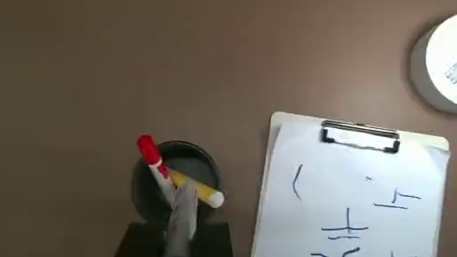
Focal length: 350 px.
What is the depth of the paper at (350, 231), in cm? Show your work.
Actual size ~ 21.8 cm
Endpoints: (259, 216), (436, 247)
Apparent size = sqrt((436 - 259)**2 + (247 - 216)**2) = 180 px
Distance = focal length * actual size / apparent size = 350 * 21.8 / 180 = 42.4 cm
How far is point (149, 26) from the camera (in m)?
0.46
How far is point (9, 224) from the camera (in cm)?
44.4
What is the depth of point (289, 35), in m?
0.45
